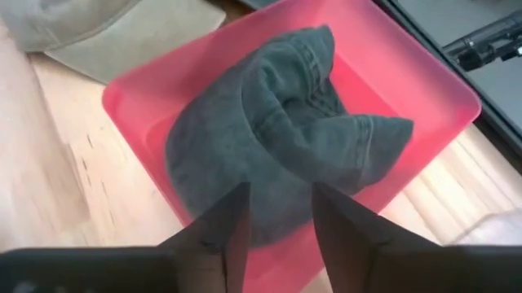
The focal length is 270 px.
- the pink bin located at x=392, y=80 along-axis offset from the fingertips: 7.5 in
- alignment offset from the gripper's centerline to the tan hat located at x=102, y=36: 5.8 in left, 2.6 in up
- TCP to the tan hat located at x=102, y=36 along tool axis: 6.0 in
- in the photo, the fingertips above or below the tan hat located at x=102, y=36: below
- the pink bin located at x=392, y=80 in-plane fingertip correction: 5.1 in right, 1.0 in up
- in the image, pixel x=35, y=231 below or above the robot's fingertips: below
